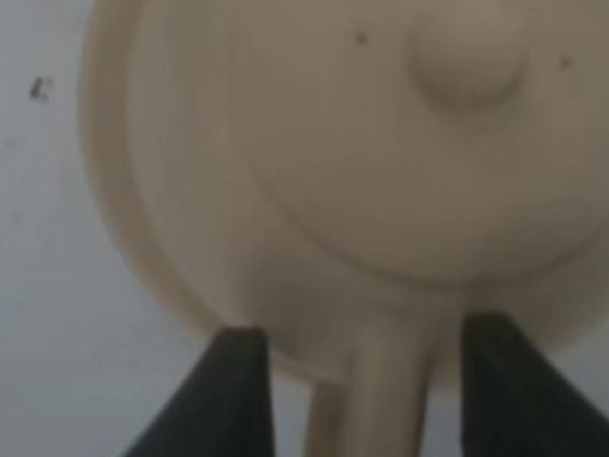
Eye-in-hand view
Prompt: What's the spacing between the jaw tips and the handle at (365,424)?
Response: about 13 millimeters

